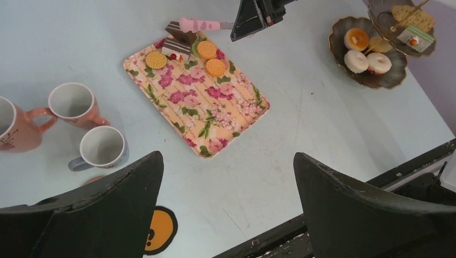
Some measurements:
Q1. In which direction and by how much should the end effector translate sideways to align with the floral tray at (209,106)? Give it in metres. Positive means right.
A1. -0.041

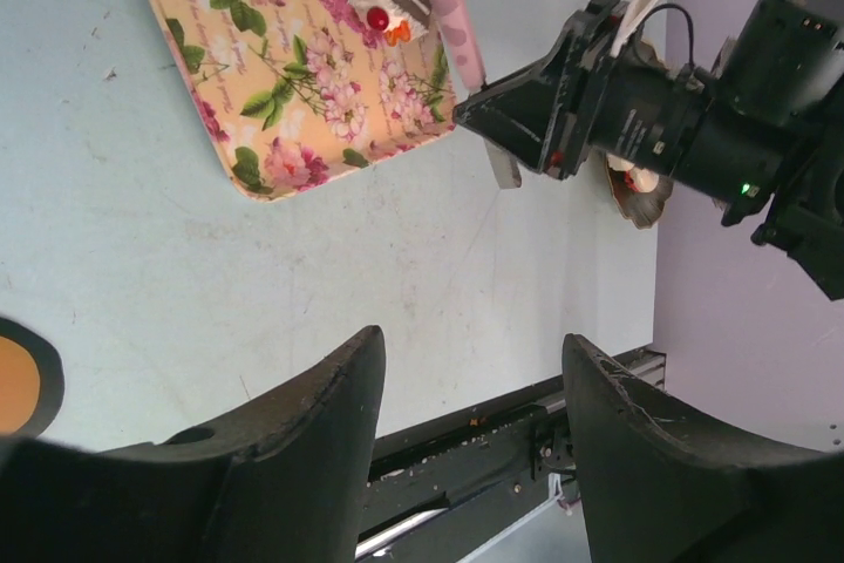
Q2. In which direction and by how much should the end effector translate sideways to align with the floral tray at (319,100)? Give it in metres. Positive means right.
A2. -0.109

